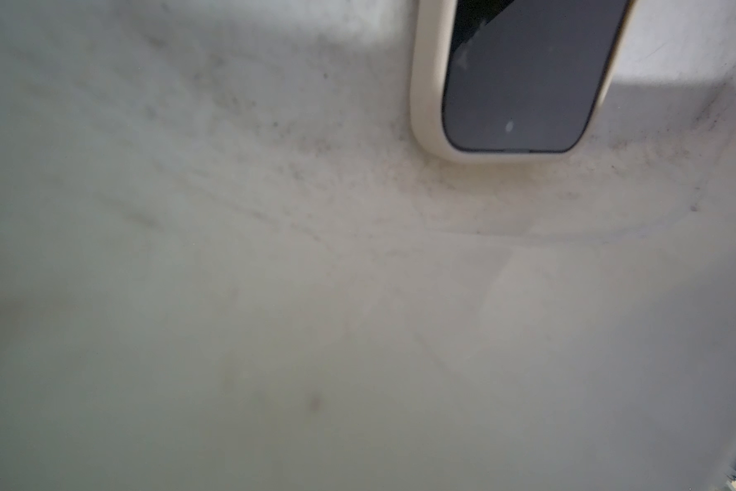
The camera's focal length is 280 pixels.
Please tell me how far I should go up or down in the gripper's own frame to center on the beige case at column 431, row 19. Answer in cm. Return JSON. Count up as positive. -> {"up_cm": 10.1}
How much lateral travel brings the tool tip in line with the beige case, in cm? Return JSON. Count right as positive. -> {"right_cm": 0.9}
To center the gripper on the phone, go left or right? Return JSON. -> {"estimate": "right"}
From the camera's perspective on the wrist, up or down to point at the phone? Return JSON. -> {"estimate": "up"}
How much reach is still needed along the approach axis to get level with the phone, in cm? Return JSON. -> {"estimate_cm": 2.0}
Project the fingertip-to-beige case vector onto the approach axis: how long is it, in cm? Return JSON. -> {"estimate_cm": 1.2}
